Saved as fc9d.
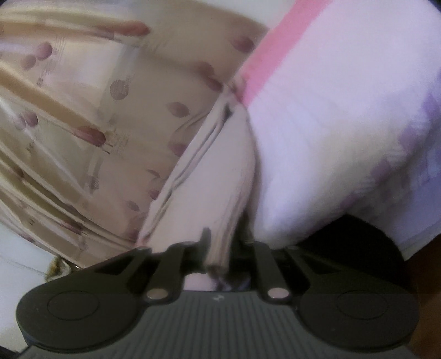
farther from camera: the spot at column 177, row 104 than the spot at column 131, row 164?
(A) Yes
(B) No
(B)

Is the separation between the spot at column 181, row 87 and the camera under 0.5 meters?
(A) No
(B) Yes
(A)

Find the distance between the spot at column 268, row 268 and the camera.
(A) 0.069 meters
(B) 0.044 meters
(A)

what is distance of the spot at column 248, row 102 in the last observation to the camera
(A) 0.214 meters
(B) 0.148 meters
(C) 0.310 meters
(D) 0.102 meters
(C)

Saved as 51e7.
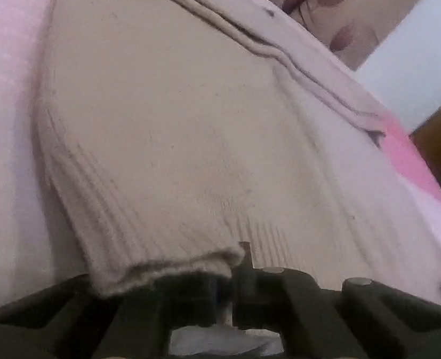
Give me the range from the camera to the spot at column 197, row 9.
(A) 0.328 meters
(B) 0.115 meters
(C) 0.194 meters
(A)

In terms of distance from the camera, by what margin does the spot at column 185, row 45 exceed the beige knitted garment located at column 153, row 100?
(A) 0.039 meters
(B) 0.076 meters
(B)

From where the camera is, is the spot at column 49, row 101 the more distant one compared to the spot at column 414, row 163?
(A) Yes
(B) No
(B)

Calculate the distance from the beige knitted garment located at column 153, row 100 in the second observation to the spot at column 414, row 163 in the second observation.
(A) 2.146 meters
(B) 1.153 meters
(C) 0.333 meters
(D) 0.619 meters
(D)

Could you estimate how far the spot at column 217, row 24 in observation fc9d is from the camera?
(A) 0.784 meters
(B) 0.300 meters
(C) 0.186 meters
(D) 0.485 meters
(D)

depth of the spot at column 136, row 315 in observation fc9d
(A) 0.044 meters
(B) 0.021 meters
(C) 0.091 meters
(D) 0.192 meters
(A)

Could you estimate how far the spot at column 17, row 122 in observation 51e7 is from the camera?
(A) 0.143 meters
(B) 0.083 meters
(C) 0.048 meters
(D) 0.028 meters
(A)

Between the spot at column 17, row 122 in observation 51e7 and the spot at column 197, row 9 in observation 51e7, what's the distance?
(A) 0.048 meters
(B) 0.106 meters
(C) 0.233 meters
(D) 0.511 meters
(C)

